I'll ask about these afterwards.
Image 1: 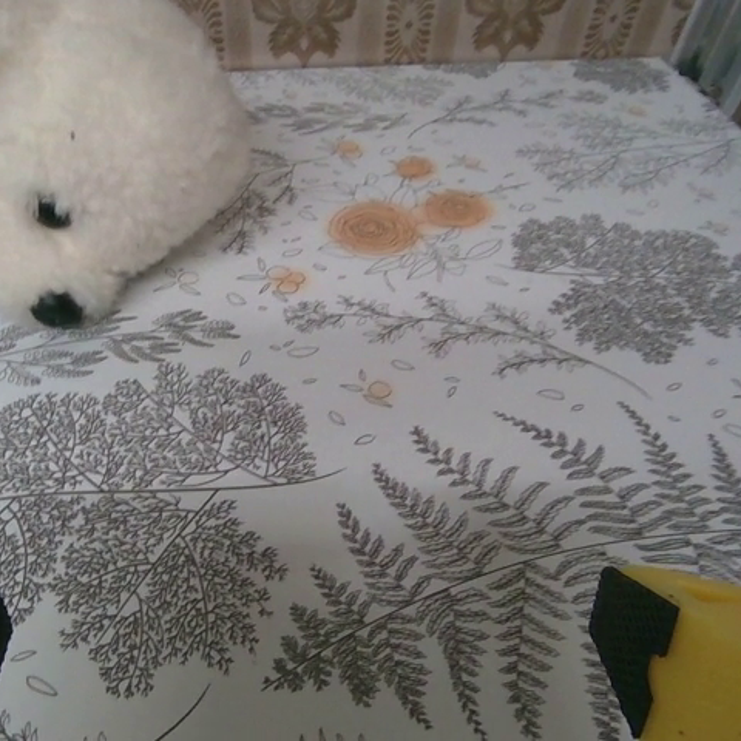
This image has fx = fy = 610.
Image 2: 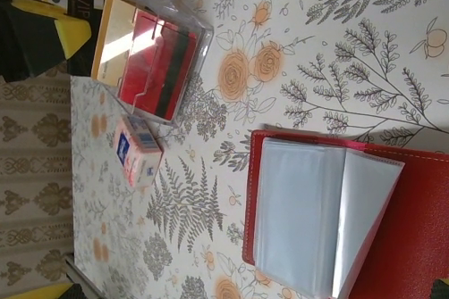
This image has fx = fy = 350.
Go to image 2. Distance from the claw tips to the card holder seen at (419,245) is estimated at 96 millimetres.
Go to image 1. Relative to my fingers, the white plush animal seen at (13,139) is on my left.
